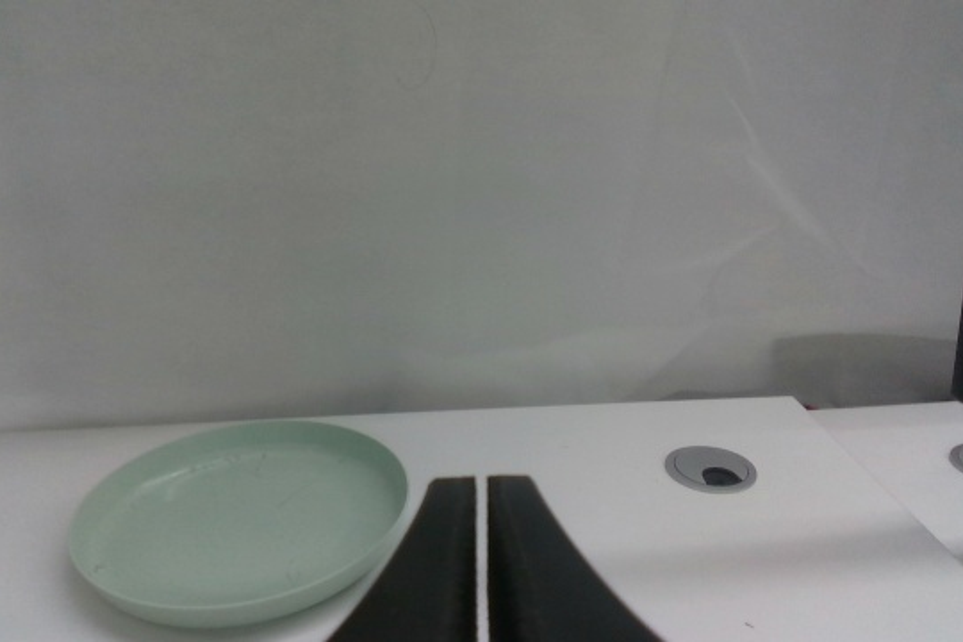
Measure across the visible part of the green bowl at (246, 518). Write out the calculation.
True size ≈ 18.1 cm
Edges: (77, 568), (405, 481)
Size in the image = √((405 - 77)² + (568 - 481)²) = 339 px
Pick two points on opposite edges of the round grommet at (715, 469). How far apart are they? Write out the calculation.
True size ≈ 5.5 cm
Edges: (667, 469), (755, 469)
Size in the image = 755 - 667 = 88 px
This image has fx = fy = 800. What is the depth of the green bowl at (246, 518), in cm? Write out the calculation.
Depth = focal length · true size / size in the image = 800 · 18.1 / 339 = 42.7 cm
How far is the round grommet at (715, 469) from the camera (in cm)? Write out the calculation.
Depth = focal length · true size / size in the image = 800 · 5.5 / 88 = 50.0 cm
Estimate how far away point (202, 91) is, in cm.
53.2
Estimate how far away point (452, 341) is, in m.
0.618
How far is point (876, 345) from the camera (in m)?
0.673
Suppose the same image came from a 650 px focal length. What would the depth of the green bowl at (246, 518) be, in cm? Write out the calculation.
Depth = focal length · true size / size in the image = 650 · 18.1 / 339 = 34.7 cm
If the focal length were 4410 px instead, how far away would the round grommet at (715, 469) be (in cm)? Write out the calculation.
Depth = focal length · true size / size in the image = 4410 · 5.5 / 88 = 275.6 cm
